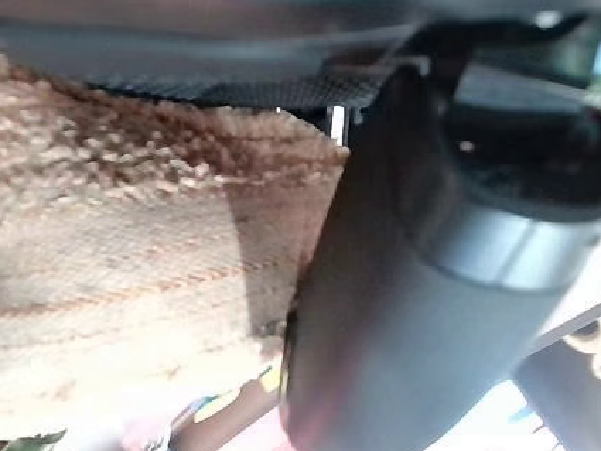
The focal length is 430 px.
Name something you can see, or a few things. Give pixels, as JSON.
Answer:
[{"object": "cloth", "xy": [17, 253]}]

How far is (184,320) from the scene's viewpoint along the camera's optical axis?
0.08 m

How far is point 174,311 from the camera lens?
0.250 ft

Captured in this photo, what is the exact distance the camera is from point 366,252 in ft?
0.21

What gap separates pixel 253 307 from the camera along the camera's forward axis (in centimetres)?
7.9

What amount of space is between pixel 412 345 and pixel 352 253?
0.02 meters

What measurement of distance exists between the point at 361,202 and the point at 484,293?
0.02 m

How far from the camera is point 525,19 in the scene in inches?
2.04

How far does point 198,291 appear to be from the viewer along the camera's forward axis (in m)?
0.08

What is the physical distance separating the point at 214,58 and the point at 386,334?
1.86 inches

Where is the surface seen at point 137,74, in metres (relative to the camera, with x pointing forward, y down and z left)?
(0.065, -0.023, 0.025)

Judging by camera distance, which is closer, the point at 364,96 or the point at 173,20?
the point at 173,20

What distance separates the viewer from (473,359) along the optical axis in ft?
0.21

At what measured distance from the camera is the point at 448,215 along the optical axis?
2.05 inches

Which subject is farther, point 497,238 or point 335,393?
point 335,393

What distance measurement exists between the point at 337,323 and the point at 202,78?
0.150 feet

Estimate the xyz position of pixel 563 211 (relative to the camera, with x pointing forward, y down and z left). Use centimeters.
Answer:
(5.0, -0.2, -3.0)

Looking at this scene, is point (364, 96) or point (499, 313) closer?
point (499, 313)
